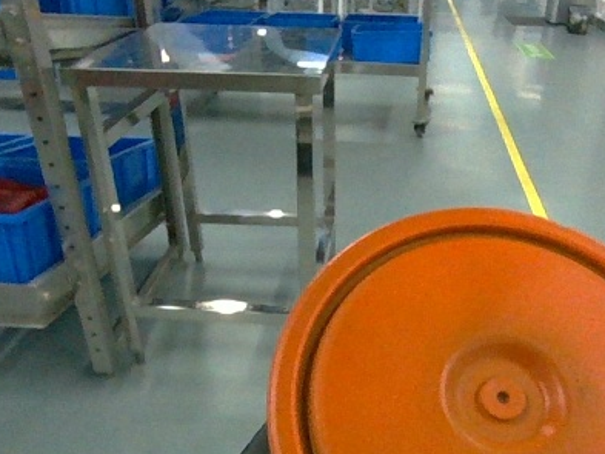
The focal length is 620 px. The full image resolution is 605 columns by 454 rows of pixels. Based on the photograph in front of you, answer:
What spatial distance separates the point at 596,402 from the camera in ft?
0.207

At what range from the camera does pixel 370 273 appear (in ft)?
0.226

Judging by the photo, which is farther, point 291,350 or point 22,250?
point 22,250

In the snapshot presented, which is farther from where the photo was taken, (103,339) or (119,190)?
(119,190)

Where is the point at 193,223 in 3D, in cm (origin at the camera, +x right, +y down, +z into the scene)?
(-36.7, -0.7, 215.9)

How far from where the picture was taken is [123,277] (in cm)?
159.3

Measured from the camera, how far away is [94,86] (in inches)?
55.16

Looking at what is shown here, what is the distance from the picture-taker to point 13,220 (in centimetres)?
135.2

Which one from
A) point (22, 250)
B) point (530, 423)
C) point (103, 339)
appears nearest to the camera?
point (530, 423)

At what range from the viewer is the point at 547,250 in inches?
2.65

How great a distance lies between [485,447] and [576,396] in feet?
0.037

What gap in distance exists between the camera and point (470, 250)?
6.8 centimetres

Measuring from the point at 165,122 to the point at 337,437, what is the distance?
1.985 m

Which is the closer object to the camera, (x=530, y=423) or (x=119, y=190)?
(x=530, y=423)

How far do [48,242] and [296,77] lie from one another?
0.685 m

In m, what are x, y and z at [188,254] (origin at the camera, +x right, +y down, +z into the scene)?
(-0.407, 0.104, 2.285)

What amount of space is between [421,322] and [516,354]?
0.011 meters

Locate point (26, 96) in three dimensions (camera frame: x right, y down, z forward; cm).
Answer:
(-54.5, -25.7, 131.5)

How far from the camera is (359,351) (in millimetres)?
67

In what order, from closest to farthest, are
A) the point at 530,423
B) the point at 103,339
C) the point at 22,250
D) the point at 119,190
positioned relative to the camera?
the point at 530,423 → the point at 22,250 → the point at 103,339 → the point at 119,190

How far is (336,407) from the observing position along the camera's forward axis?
0.065 meters

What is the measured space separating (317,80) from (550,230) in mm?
1268
